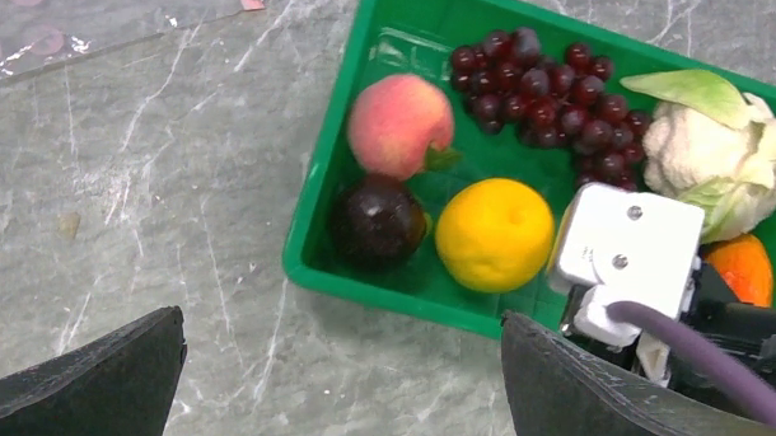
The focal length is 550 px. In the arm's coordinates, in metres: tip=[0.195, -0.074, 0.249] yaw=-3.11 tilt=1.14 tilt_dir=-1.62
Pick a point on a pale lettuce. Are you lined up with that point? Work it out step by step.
Pale lettuce: pixel (715, 145)
Where the gripper would land, going straight down: (293, 365)
Error right in the picture ≈ 0.263 m
Error up in the picture ≈ 0.141 m
Picture right, in the arm's axes = (cos(yaw), sin(yaw)) = (cos(-3.11), sin(-3.11)) = (-1.000, -0.032)
Picture up, in the arm's axes = (-sin(yaw), cos(yaw)) = (0.032, -1.000)
Move = error right × picture right + error up × picture up = 0.263 × (-1.000, -0.032) + 0.141 × (0.032, -1.000) = (-0.258, -0.149) m
Target = tip + move = (0.195, -0.074) + (-0.258, -0.149) = (-0.063, -0.223) m
Distance to move = √((-0.258)² + (-0.149)²) = 0.298 m
Lined up (within 0.02 m)? 0.298 ≥ 0.02, so no
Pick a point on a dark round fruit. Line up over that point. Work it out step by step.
Dark round fruit: pixel (378, 219)
Where the gripper would land, going straight down: (293, 365)
Error right in the picture ≈ 0.045 m
Error up in the picture ≈ 0.087 m
Picture right, in the arm's axes = (cos(yaw), sin(yaw)) = (cos(-3.11), sin(-3.11)) = (-1.000, -0.032)
Picture up, in the arm's axes = (-sin(yaw), cos(yaw)) = (0.032, -1.000)
Move = error right × picture right + error up × picture up = 0.045 × (-1.000, -0.032) + 0.087 × (0.032, -1.000) = (-0.042, -0.088) m
Target = tip + move = (0.195, -0.074) + (-0.042, -0.088) = (0.153, -0.162) m
Distance to move = √((-0.042)² + (-0.088)²) = 0.098 m
Lined up before the move (within 0.02 m)? 0.098 ≥ 0.02, so no
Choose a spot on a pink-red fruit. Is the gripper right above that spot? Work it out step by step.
Pink-red fruit: pixel (400, 123)
Where the gripper would land, going straight down: (293, 365)
Error right in the picture ≈ 0.055 m
Error up in the picture ≈ 0.144 m
Picture right, in the arm's axes = (cos(yaw), sin(yaw)) = (cos(-3.11), sin(-3.11)) = (-1.000, -0.032)
Picture up, in the arm's axes = (-sin(yaw), cos(yaw)) = (0.032, -1.000)
Move = error right × picture right + error up × picture up = 0.055 × (-1.000, -0.032) + 0.144 × (0.032, -1.000) = (-0.050, -0.146) m
Target = tip + move = (0.195, -0.074) + (-0.050, -0.146) = (0.145, -0.220) m
Distance to move = √((-0.050)² + (-0.146)²) = 0.154 m
Lined up (within 0.02 m)? 0.154 ≥ 0.02, so no
